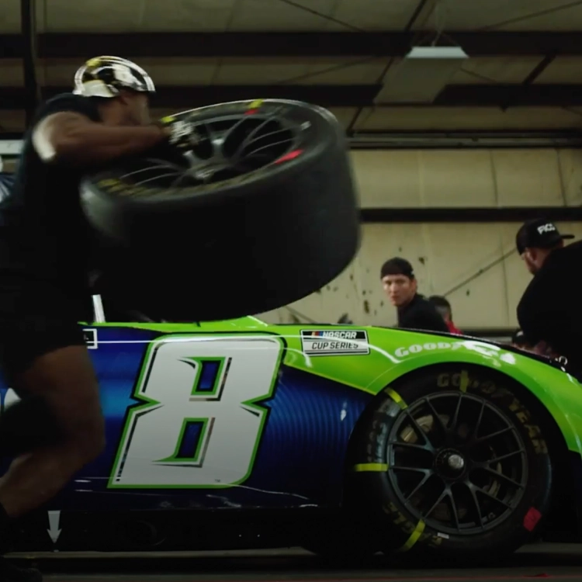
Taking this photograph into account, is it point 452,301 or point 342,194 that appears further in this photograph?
point 452,301

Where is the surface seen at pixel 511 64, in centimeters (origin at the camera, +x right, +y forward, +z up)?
(244, 1146, 250)

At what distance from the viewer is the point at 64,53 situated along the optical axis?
10008 mm

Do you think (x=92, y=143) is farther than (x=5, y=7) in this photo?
No

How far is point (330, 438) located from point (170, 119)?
171cm

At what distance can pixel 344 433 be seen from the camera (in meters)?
3.79

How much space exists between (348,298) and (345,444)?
891 cm

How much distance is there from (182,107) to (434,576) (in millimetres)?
8956

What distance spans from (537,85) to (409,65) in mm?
3798

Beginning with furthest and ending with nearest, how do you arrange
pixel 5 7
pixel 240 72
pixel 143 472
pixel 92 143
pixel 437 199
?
pixel 437 199
pixel 240 72
pixel 5 7
pixel 143 472
pixel 92 143

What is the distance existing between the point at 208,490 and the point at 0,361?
62.7 inches

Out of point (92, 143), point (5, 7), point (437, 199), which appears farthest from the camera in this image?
point (437, 199)

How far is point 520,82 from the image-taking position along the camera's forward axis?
1209 cm

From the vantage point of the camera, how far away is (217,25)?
1011cm

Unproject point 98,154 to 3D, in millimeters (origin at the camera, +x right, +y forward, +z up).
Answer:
(-394, 2117, 279)

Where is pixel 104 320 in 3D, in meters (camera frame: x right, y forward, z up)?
(-0.69, 3.81, -0.11)

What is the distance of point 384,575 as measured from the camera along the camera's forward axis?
355 cm

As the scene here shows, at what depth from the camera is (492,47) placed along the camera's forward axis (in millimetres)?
10602

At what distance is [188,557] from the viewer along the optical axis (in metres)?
4.68

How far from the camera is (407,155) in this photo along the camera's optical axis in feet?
43.3

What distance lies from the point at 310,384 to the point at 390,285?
5.30ft

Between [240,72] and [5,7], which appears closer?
[5,7]

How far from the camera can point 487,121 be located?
13070mm
